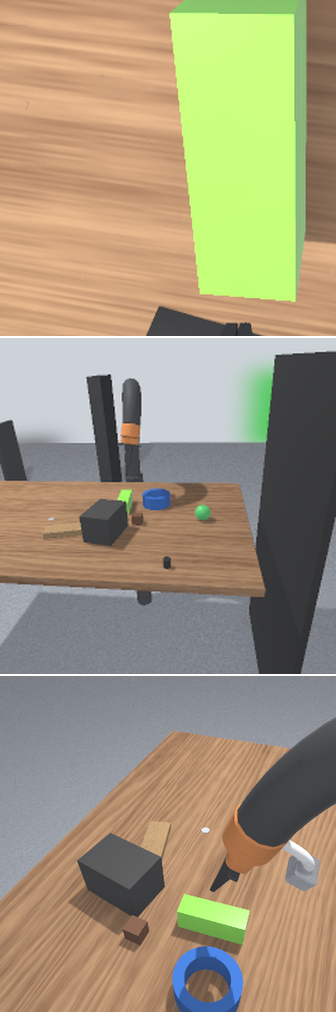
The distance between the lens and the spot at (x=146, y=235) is 12.7 in.
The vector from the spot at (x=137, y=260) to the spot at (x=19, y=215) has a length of 2.8 in.
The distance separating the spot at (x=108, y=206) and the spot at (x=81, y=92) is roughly 2.6 in.
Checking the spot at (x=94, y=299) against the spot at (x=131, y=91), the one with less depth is the spot at (x=131, y=91).
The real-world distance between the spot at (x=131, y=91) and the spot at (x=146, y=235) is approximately 3.4 in.
